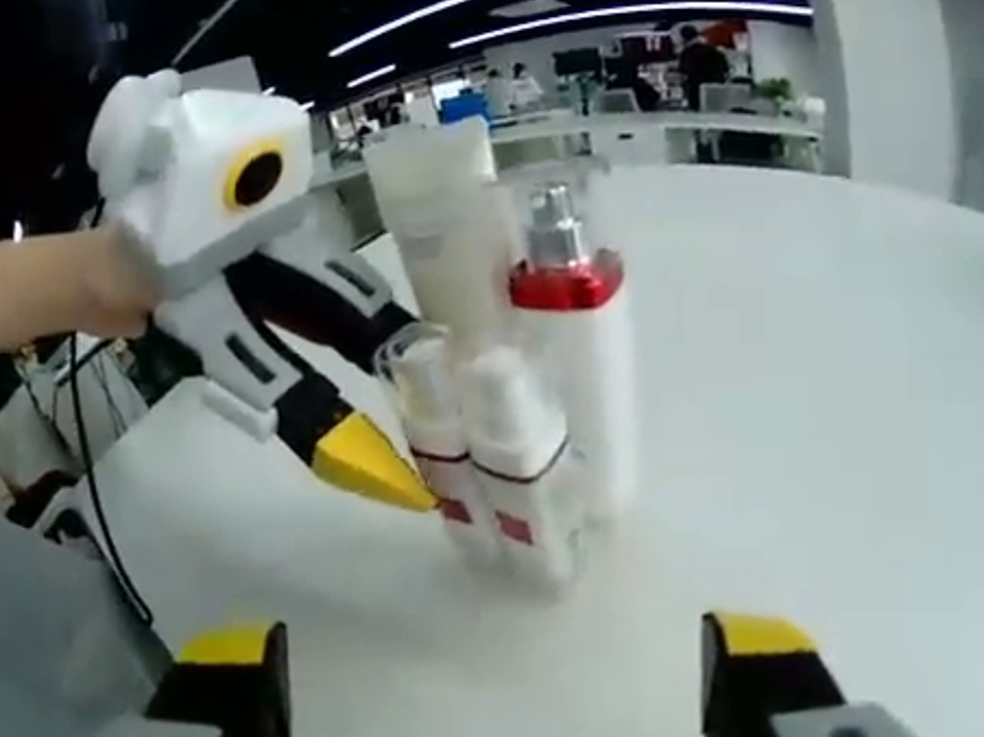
[request] Jaw opening for the white bottle at (513, 421)?
[reply] About 33 mm, judging by the image.
[request] Along the viewing direction, how far away is the white bottle at (513, 421)?
[reply] I'd estimate 141 mm.
